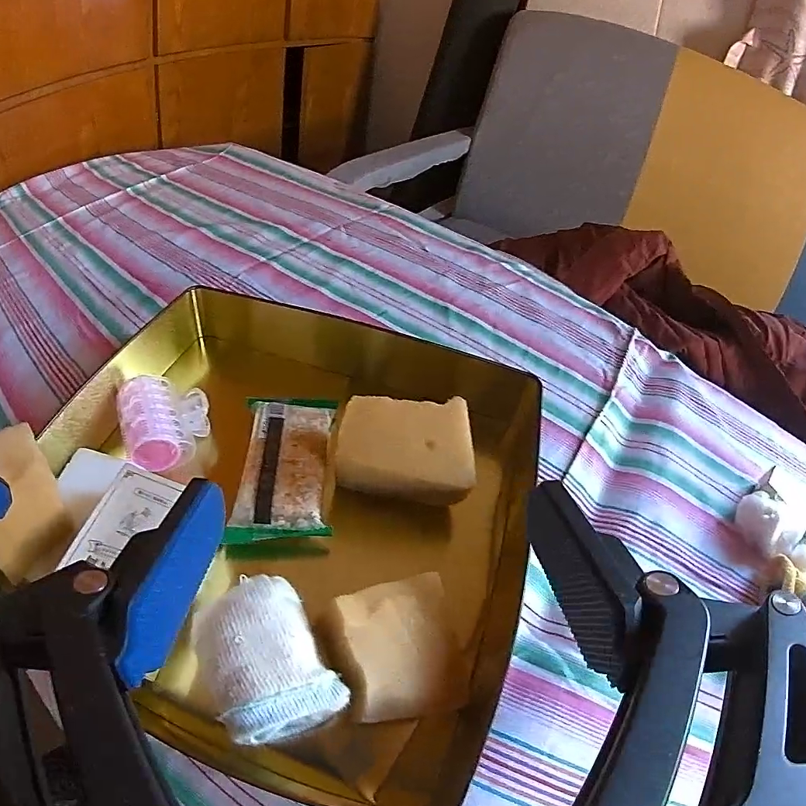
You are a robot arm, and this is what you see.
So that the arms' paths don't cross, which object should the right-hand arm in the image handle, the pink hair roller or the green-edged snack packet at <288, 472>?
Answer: the green-edged snack packet
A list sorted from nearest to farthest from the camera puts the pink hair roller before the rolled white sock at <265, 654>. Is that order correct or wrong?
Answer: wrong
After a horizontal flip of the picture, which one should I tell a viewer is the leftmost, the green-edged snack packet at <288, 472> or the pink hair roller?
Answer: the green-edged snack packet
